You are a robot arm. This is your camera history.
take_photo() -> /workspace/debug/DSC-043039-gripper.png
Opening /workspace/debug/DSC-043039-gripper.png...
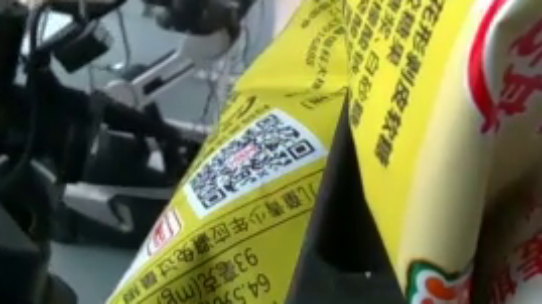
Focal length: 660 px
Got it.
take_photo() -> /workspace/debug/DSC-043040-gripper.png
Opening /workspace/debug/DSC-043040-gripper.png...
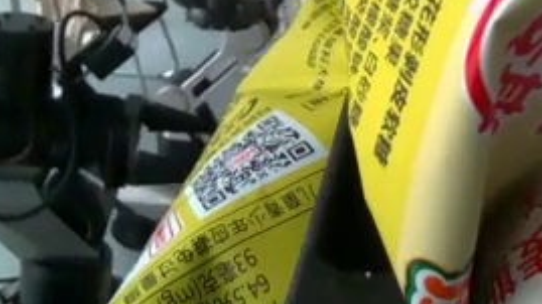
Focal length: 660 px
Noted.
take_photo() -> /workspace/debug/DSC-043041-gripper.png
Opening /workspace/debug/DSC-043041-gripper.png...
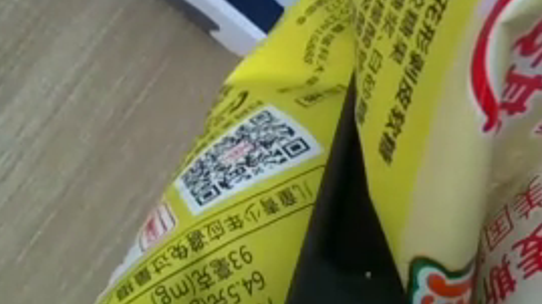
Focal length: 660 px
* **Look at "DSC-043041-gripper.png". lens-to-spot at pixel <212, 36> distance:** 28.6 cm.
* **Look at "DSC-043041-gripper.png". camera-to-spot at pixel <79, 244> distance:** 29.2 cm.
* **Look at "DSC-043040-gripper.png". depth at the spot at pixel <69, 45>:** 57.5 cm.
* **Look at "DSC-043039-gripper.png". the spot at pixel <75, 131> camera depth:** 56.6 cm.
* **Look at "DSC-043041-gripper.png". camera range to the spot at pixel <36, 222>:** 27.1 cm.
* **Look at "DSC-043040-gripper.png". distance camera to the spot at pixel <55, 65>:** 56.8 cm.
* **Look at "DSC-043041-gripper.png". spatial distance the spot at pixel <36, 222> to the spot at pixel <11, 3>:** 9.1 cm.
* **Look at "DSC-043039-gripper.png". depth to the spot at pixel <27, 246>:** 60.1 cm.
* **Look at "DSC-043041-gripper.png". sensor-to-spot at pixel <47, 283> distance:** 29.0 cm.
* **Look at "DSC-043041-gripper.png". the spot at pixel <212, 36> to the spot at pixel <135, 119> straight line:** 4.7 cm.
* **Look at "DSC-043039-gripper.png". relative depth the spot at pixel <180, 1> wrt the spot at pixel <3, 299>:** 101.3 cm.
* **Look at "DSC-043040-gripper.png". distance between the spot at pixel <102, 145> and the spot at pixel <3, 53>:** 10.7 cm.
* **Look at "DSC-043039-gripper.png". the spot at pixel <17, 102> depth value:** 55.1 cm.
